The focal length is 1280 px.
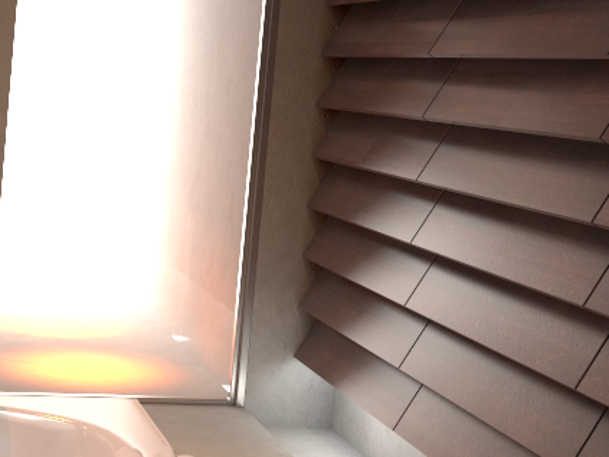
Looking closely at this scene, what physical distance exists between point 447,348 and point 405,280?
12.5 inches

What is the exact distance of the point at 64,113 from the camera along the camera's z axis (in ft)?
14.8

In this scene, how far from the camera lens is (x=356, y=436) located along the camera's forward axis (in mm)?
4696

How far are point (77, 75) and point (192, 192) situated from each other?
604 mm

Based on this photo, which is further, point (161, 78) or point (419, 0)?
point (161, 78)

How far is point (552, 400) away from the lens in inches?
126

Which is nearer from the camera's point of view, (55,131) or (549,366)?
(549,366)

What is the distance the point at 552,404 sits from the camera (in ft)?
10.4

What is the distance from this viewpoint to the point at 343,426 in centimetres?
482

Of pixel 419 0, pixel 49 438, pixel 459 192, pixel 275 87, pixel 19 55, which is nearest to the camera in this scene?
pixel 49 438

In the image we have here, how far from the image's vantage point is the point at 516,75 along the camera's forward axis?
11.3 feet

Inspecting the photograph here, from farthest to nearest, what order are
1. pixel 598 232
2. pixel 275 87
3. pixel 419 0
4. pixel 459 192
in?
1. pixel 275 87
2. pixel 419 0
3. pixel 459 192
4. pixel 598 232

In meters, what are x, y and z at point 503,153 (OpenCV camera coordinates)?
(0.53, -0.20, 3.48)

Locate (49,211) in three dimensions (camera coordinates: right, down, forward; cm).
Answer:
(-91, -6, 453)

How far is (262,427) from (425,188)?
1.13 m

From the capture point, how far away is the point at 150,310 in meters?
4.69

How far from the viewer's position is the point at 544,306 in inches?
129

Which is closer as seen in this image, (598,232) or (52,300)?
(598,232)

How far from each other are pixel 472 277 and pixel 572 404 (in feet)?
2.04

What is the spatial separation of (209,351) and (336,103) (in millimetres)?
1040

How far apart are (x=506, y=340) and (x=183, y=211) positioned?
1.70 m

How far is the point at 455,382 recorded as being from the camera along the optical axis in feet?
11.8

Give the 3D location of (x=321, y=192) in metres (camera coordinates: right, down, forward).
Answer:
(0.06, -0.13, 4.74)
